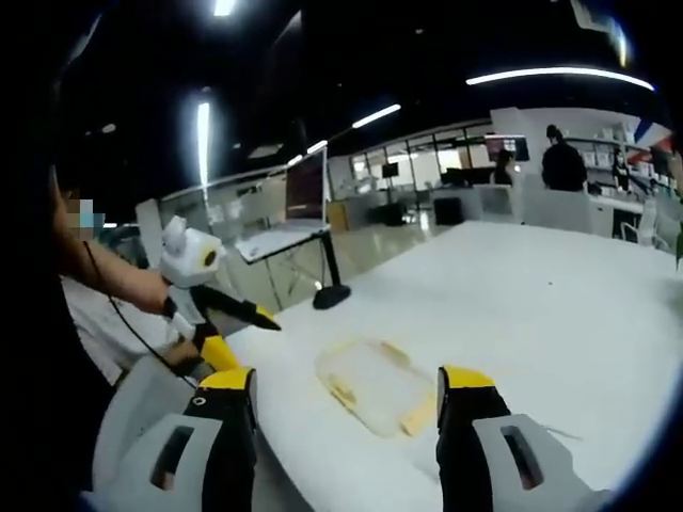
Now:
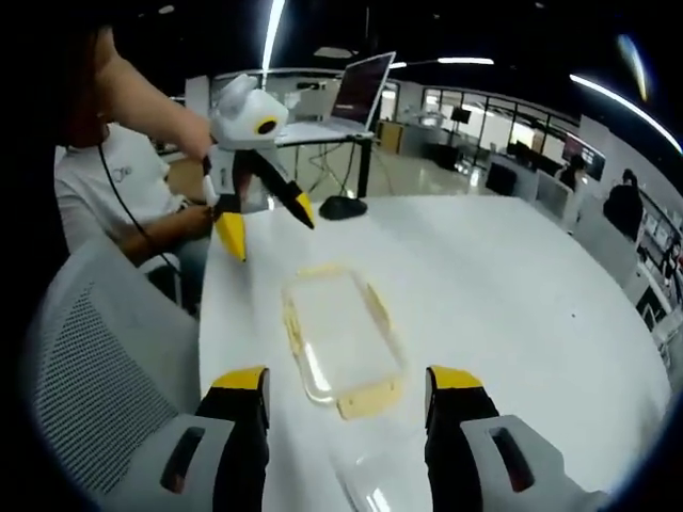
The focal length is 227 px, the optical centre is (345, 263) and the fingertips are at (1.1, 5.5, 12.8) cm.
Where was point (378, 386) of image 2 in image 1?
[424, 402]
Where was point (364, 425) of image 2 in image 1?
[427, 433]
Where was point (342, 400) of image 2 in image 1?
[402, 421]
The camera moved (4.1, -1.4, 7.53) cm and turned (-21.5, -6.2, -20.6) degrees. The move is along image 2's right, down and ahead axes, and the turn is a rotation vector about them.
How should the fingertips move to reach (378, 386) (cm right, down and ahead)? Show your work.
In image 1: (424, 402)
Lens distortion: too large to triangulate
Depth ≈ 20.1 cm
Right of the camera ≈ 3.4 cm
Down from the camera ≈ 12.3 cm
Offset = (right, down, depth) - fingertips = (3.4, 12.3, 20.1) - (1.1, 5.5, 12.8) = (2.3, 6.8, 7.3) cm
Would closing now pinch that exact spot? no
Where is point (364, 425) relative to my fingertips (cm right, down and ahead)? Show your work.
In image 1: (427, 433)
Lens distortion: too large to triangulate
Depth ≈ 16.9 cm
Right of the camera ≈ 1.8 cm
Down from the camera ≈ 14.9 cm
Offset = (right, down, depth) - fingertips = (1.8, 14.9, 16.9) - (1.1, 5.5, 12.8) = (0.7, 9.4, 4.1) cm
Would closing now pinch that exact spot? no
